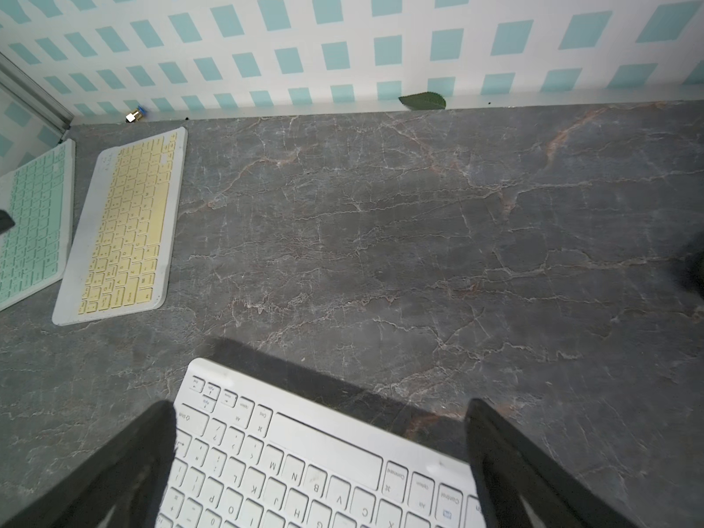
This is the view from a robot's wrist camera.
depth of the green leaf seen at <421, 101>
37.5 cm

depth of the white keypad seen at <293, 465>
20.7 cm

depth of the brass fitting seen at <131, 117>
43.9 cm

